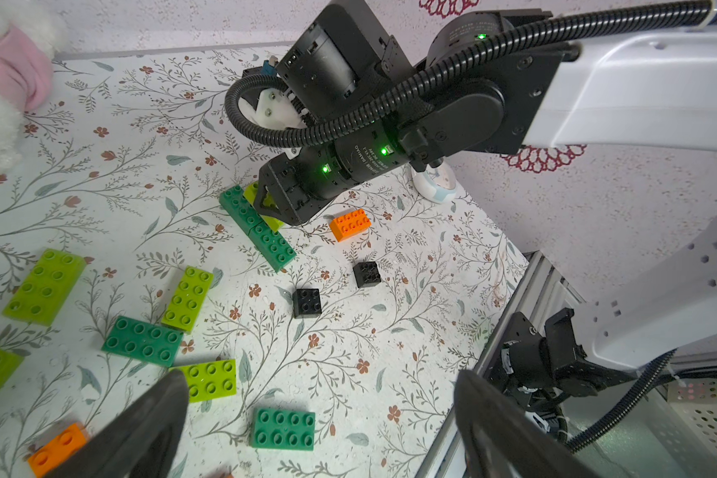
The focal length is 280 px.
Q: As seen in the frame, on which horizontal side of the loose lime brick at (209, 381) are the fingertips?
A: Right.
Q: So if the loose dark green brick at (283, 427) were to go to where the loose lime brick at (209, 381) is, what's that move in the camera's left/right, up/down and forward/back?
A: 7.4 cm to the left, 4.9 cm up, 0.6 cm back.
